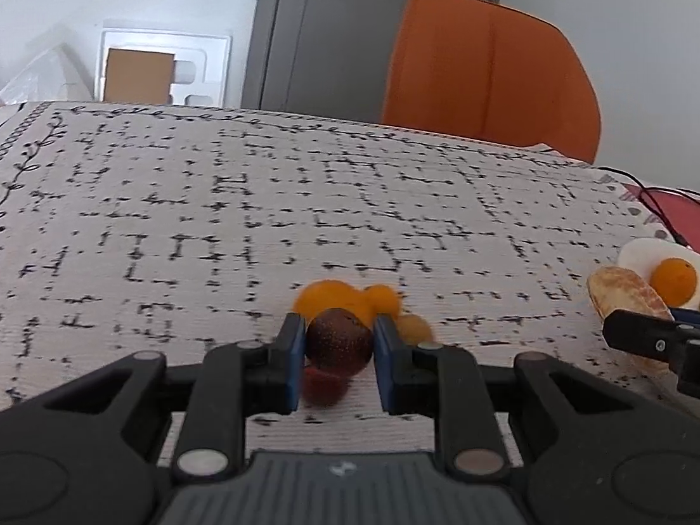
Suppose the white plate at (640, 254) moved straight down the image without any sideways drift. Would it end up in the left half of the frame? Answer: No
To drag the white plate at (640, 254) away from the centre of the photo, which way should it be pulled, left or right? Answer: Right
